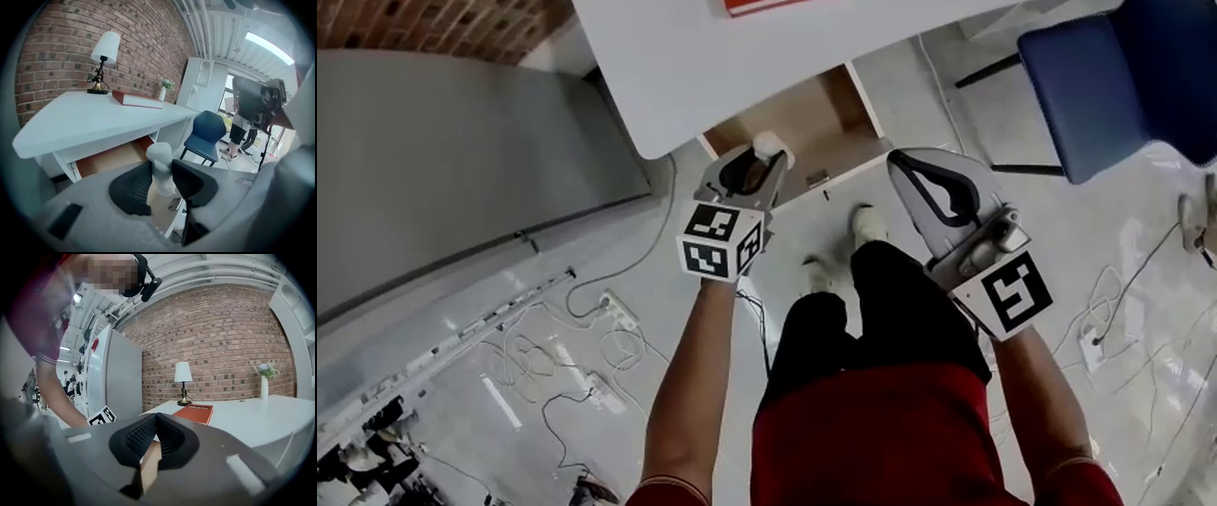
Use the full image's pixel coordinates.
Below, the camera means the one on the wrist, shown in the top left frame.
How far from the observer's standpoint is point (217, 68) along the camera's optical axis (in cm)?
180.0

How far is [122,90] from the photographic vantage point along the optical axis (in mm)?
631

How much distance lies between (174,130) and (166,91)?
2.607 ft

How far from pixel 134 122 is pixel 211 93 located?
9.611ft

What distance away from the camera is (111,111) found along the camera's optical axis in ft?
0.504

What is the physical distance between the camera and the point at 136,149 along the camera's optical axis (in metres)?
0.348

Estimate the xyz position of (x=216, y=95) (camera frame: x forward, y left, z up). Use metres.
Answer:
(2.052, -1.957, 1.039)

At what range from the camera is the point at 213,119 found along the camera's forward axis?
87.4cm

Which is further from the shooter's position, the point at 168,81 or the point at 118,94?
the point at 168,81

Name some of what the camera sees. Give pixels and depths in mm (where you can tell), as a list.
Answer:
- lamp (102, 58)
- small vase (162, 92): 943 mm

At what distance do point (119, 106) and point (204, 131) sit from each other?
1.032 meters

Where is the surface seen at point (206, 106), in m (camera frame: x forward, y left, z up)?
(2.304, -1.653, 0.690)

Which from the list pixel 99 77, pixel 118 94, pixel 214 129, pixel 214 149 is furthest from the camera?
pixel 214 129

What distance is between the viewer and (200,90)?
227.4 cm

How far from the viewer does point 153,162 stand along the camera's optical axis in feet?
0.339

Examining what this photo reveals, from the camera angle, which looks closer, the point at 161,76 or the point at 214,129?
the point at 214,129

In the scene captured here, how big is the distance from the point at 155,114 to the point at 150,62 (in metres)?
0.859

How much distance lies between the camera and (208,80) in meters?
1.194
